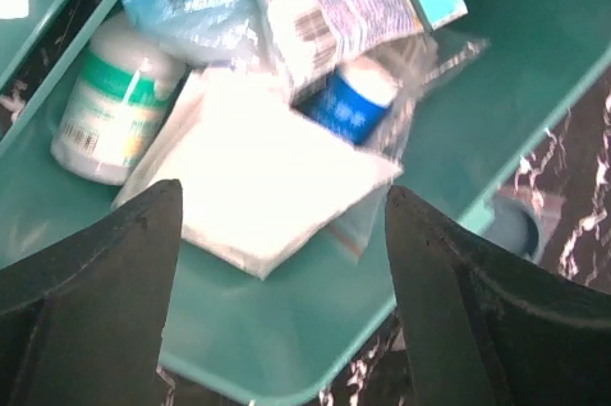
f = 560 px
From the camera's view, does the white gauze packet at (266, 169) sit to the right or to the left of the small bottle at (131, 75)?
right
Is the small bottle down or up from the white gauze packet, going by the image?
up
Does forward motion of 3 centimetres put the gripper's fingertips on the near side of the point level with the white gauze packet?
yes
